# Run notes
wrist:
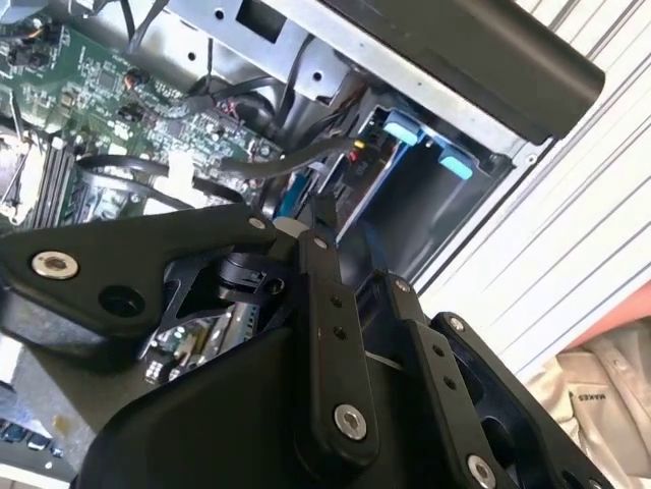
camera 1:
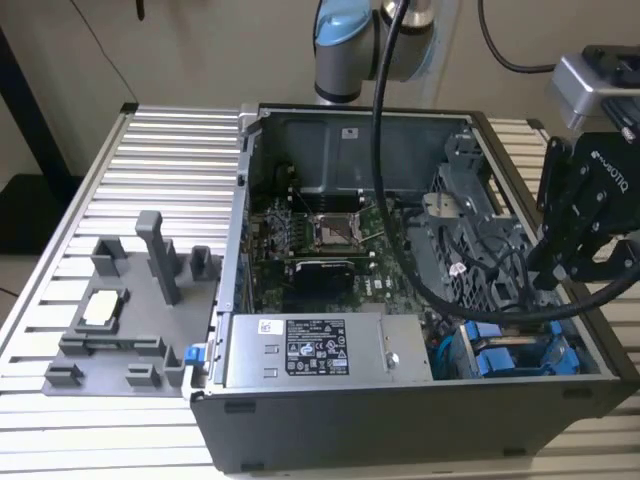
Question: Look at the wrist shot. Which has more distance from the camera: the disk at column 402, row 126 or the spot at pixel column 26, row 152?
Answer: The spot at pixel column 26, row 152

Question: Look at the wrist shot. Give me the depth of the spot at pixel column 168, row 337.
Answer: About 0.427 m

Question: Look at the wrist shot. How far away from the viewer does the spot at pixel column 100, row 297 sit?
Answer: About 0.066 m

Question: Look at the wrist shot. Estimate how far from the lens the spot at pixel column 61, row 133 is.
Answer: About 0.327 m

